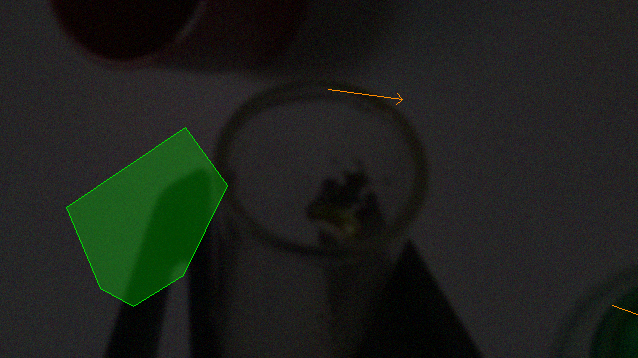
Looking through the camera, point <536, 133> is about 31.3 centimeters away.
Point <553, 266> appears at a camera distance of 31.2 centimeters.
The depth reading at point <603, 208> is 30.5 centimeters.
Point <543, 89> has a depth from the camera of 31.2 centimeters.
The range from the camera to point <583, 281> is 30.8 centimeters.
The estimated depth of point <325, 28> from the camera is 34.6 centimeters.
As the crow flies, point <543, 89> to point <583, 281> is 7.8 centimeters.
